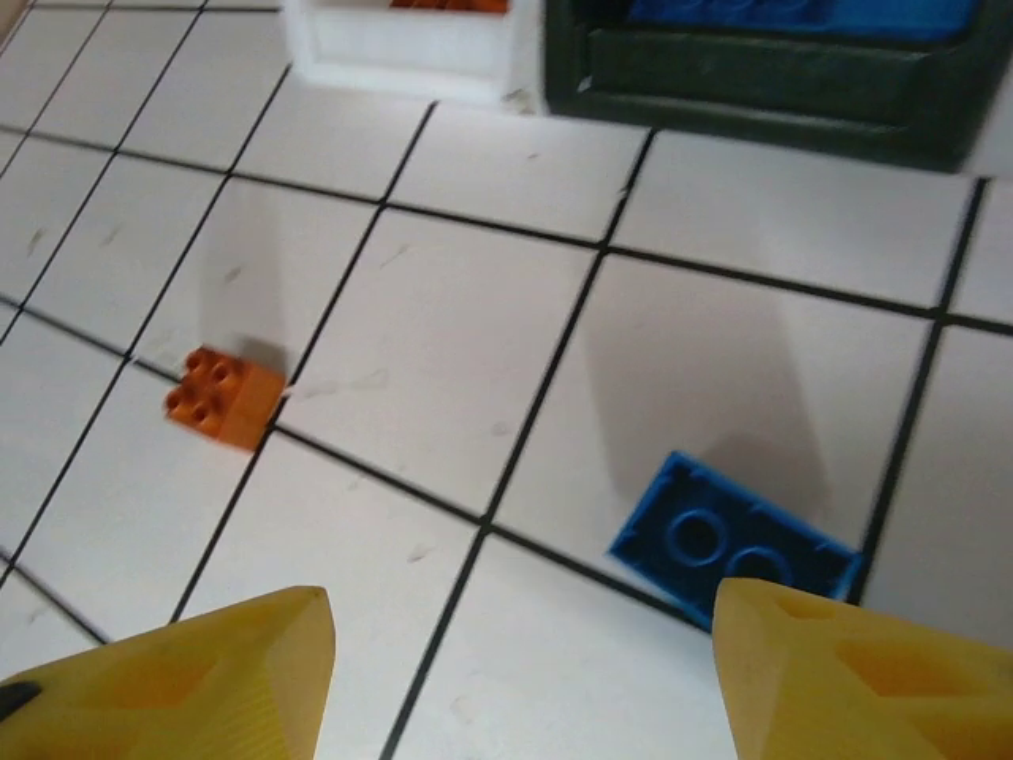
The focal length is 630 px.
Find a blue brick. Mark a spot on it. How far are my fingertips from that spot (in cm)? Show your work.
Where the fingertips would meet: at (519, 617), depth ≈ 9.3 cm
Blue brick: at (736, 547), depth ≈ 14.9 cm
Forward = object depth − fingertip depth = 14.9 − 9.3 = 5.6 cm
Right of the fingertips ≈ 5.3 cm
Down from the fingertips ≈ 0.4 cm
Straight-line distance = √(forward² + right² + down²) = √(5.6² + 5.3² + 0.4²) = 7.7 cm
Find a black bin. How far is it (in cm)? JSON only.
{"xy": [762, 79], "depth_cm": 16.8}
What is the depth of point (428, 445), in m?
0.213
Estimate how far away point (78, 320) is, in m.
0.310
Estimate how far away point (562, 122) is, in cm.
23.7
